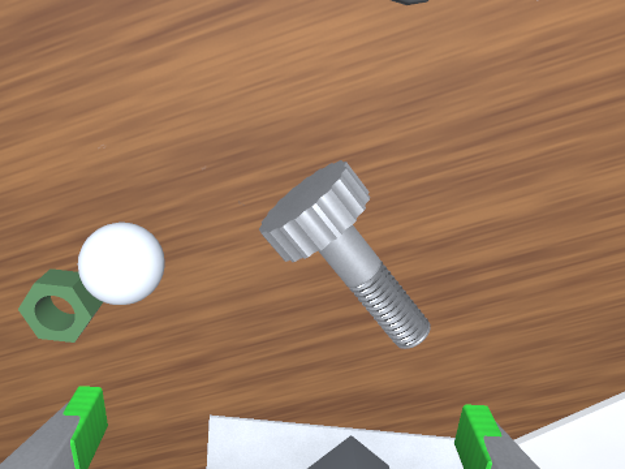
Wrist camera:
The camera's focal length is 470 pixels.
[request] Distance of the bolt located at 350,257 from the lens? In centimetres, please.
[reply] 16.4 cm.
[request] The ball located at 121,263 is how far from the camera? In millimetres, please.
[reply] 158 mm.
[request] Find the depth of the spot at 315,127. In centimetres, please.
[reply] 17.4 cm.
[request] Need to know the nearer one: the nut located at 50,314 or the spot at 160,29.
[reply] The spot at 160,29.
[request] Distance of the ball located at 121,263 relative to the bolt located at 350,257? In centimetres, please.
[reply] 7.9 cm.
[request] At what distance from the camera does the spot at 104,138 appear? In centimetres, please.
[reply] 17.1 cm.
